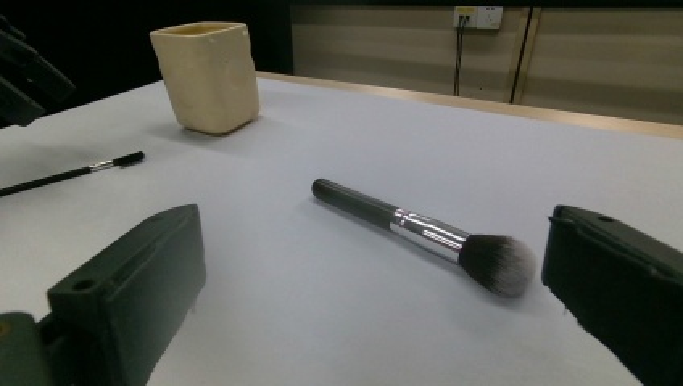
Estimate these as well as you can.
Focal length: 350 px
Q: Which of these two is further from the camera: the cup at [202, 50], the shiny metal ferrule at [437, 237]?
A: cup
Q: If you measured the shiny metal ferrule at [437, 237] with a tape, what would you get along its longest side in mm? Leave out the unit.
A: 49
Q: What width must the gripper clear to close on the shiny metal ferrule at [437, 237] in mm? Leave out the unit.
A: 17
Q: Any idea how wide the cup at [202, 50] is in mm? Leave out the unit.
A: 96
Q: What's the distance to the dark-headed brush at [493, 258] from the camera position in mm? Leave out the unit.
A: 189
